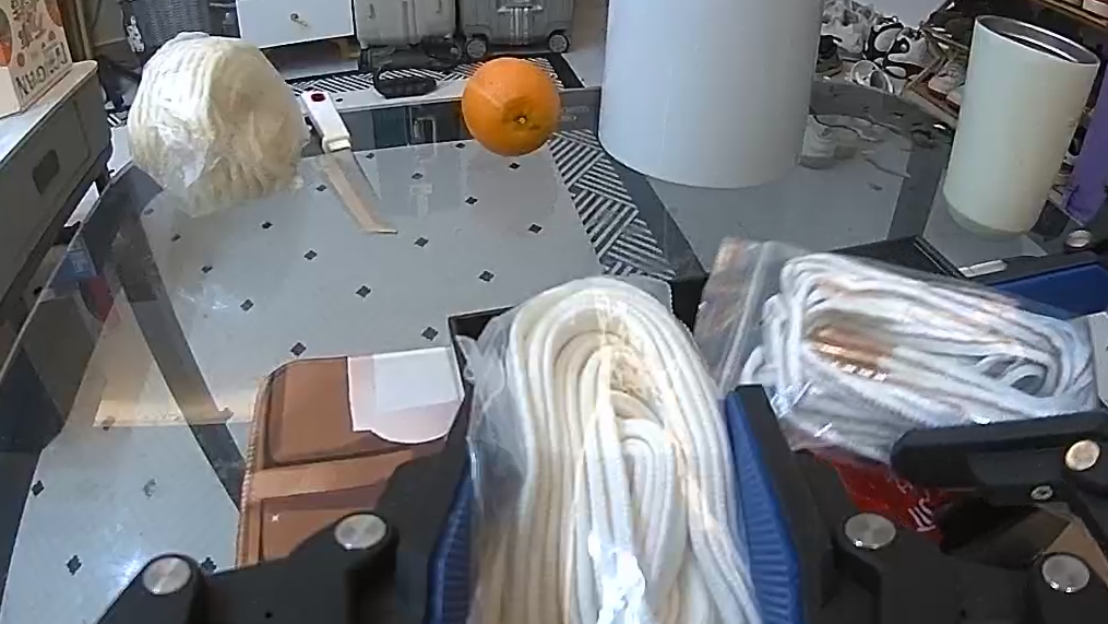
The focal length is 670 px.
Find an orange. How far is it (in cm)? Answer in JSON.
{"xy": [511, 105], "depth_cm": 40.1}
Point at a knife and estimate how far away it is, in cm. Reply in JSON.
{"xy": [345, 171], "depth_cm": 40.9}
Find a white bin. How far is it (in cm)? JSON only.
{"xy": [716, 18], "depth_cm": 36.9}
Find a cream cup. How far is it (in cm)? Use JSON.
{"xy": [1016, 127], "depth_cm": 34.1}
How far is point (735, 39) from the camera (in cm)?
37.6
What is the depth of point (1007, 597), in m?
0.07
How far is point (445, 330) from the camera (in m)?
0.29
